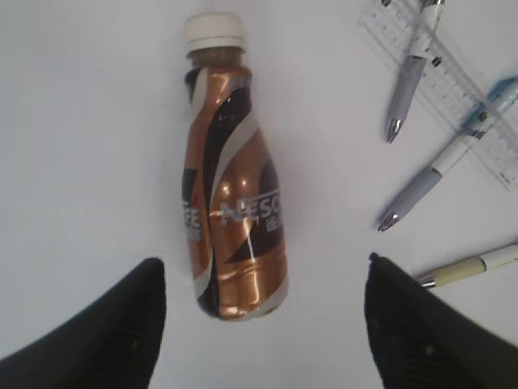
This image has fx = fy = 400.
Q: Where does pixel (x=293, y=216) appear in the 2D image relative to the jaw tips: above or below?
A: Pixel (x=293, y=216) appears above the jaw tips in the 2D image.
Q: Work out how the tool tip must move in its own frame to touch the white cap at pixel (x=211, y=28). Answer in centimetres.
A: In the end effector's own frame, reaching the white cap at pixel (x=211, y=28) takes a move of 2.8 centimetres to the left, 7.2 centimetres up and 12.1 centimetres forward.
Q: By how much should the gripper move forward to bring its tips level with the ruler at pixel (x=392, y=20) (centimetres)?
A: Along the gripper's pointing direction, the ruler at pixel (x=392, y=20) lies ahead of the fingertips by 17.1 centimetres.
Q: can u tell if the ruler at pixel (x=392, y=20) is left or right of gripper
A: The lateral correction needed for the ruler at pixel (x=392, y=20) is to the right.
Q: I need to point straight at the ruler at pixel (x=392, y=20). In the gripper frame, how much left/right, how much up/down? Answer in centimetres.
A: The alignment correction needed for the ruler at pixel (x=392, y=20) in the gripper's own frame is 8.0 centimetres to the right and 7.6 centimetres up.
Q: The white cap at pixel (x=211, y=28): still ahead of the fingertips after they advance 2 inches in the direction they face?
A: Yes
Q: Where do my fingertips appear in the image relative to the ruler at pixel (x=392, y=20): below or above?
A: In the image, the fingertips are below the ruler at pixel (x=392, y=20).
